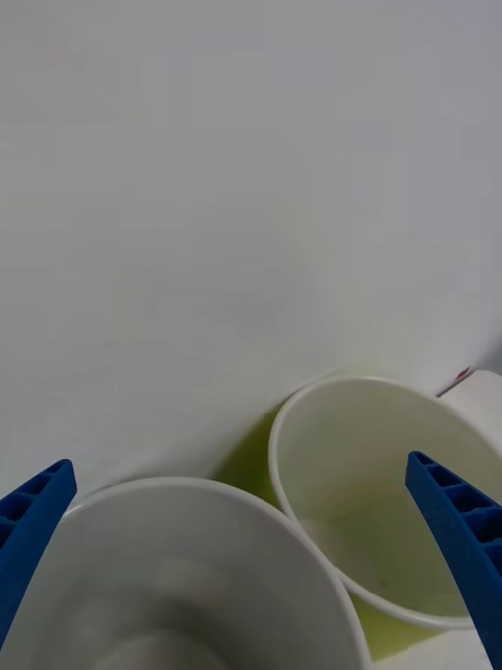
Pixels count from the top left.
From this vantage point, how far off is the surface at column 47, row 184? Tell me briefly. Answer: 15.7cm from the camera.
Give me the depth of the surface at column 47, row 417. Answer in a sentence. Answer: The camera is 21.4cm from the surface at column 47, row 417.
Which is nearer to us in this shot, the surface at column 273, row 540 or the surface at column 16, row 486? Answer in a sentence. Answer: The surface at column 16, row 486 is closer to the camera.
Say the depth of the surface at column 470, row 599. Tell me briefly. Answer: About 9.5cm.
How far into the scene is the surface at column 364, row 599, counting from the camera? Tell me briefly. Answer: Depth: 25.8cm.
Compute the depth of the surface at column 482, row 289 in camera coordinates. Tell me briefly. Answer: Maybe 53.1cm.
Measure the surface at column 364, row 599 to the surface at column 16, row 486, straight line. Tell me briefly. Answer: Somewhere around 20.6cm.
